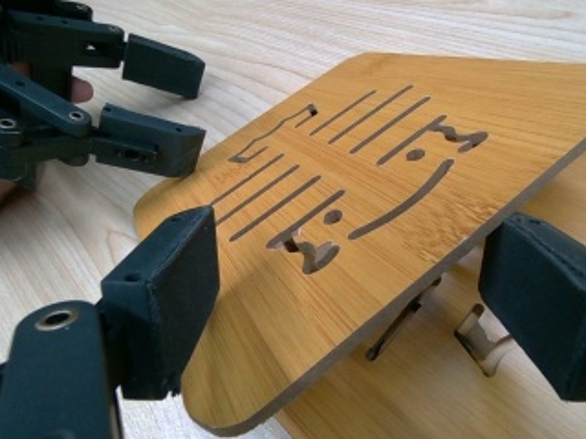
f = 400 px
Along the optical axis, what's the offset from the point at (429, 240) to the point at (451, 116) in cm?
3.4 centimeters

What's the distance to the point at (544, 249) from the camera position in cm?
7.1 centimeters

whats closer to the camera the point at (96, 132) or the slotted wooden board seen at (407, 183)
the slotted wooden board seen at (407, 183)

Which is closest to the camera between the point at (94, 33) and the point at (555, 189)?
the point at (555, 189)

